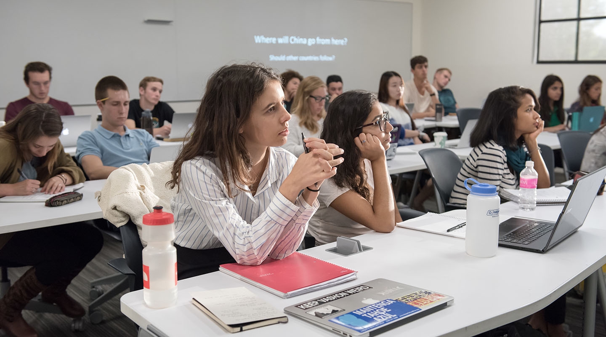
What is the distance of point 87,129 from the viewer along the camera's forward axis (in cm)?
418

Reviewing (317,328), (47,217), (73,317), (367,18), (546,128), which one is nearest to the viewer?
(317,328)

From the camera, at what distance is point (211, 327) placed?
1130mm

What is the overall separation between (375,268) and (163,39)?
5.70m

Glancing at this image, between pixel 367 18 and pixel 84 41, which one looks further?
pixel 367 18

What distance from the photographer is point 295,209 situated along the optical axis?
1.43 meters

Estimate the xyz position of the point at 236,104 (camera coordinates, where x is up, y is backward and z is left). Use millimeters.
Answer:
(195, -1597, 203)

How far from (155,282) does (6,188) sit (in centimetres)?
176

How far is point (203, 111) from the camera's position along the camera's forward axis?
1.65 metres

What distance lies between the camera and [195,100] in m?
6.95

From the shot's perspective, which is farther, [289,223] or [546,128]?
[546,128]

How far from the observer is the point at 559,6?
297 inches

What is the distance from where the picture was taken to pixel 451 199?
2816 mm

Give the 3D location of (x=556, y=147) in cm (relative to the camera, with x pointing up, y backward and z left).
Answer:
(18, -447, -216)

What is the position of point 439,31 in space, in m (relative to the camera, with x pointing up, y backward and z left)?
(2.39, -9.16, -2.37)

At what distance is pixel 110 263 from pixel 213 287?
64 centimetres

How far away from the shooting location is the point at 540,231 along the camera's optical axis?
1838 mm

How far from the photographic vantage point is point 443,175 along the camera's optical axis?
2.88 meters

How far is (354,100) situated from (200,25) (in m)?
5.19

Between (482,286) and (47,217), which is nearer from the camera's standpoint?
(482,286)

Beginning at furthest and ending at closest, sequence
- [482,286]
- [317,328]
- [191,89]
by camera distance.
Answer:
[191,89], [482,286], [317,328]

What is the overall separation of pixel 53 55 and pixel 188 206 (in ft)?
16.4

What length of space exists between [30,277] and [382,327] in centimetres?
200
